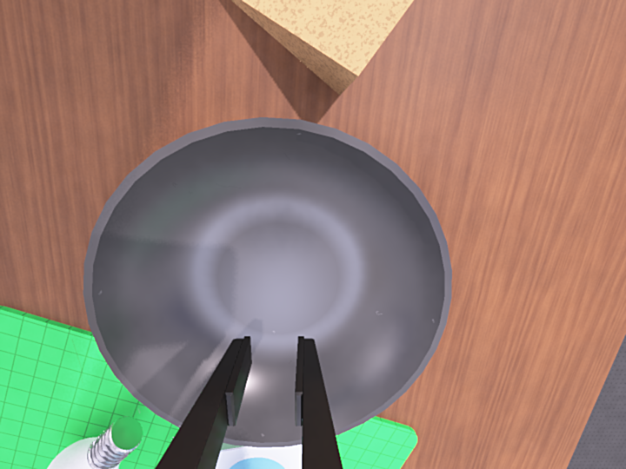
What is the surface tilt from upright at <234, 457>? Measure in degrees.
89°
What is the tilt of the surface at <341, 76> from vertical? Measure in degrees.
0°
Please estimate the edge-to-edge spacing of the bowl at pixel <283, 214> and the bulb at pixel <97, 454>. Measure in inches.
1.4 inches
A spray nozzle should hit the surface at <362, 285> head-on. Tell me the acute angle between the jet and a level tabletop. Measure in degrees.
67°
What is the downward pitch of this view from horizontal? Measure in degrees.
73°
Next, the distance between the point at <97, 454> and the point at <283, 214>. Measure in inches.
5.6 inches
